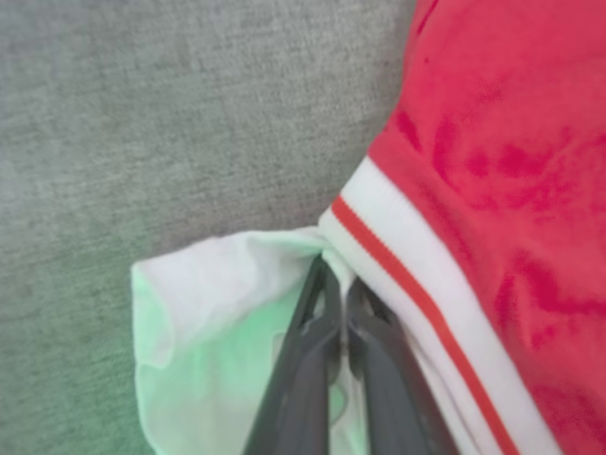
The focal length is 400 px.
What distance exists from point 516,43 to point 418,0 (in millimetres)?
29

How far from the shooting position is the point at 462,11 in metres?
0.098

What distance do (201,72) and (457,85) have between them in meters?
0.066

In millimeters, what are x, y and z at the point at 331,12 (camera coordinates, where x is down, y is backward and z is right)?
(-58, -104, 7)

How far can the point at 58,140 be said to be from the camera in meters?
0.103

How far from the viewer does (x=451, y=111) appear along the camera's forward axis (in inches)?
3.85

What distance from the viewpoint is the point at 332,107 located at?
105 millimetres

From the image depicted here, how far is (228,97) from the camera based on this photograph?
104mm

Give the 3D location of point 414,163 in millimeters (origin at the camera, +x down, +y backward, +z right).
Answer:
(-16, -97, 28)

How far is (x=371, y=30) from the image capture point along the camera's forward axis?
104mm

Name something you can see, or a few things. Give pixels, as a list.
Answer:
- crumpled white sleeve (208, 310)

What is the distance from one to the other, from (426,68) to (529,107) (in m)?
0.029

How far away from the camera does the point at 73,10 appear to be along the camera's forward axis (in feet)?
0.335

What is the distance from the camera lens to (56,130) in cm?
10.3

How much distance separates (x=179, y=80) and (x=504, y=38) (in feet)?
0.285
